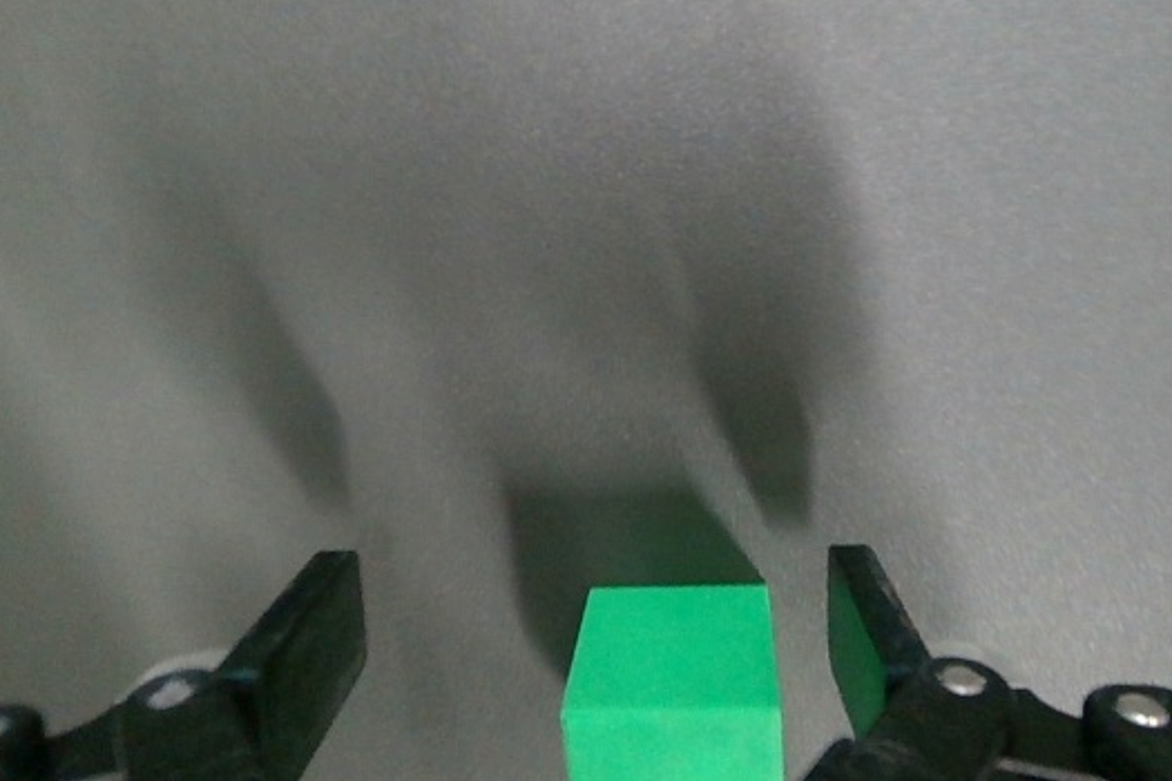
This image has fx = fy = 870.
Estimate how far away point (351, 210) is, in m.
0.15
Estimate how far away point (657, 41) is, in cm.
14.4
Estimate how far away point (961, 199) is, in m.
0.15
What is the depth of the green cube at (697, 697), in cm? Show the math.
Actual span ~ 3.4 cm
Edge pixels: (565, 697), (780, 697)
Span in the image = 780 - 565 = 215 px
Depth = focal length * actual span / span in the image = 870 * 3.4 / 215 = 13.8 cm
